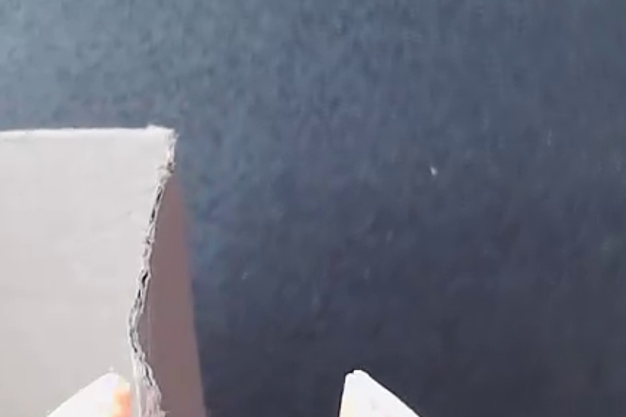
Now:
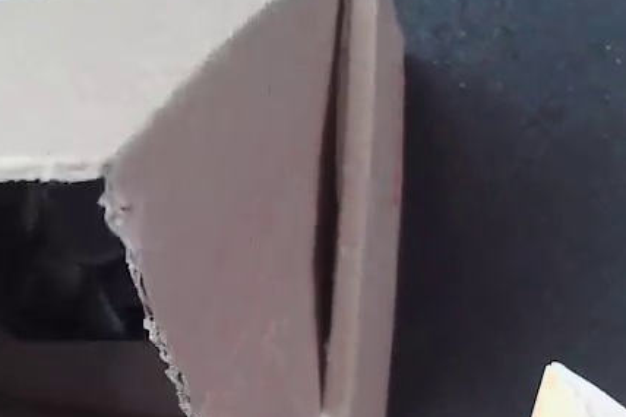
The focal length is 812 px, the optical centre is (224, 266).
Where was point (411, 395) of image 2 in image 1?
out of view
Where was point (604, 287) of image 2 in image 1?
out of view
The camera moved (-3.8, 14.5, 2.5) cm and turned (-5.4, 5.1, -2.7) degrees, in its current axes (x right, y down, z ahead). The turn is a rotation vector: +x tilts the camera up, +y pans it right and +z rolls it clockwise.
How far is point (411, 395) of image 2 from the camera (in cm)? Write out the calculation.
Match in image 1: out of view, so can't triangulate
Depth by eye ~ 25.0 cm
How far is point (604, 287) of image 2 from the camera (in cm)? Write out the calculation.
Match in image 1: out of view, so can't triangulate
Depth by eye ~ 23.2 cm
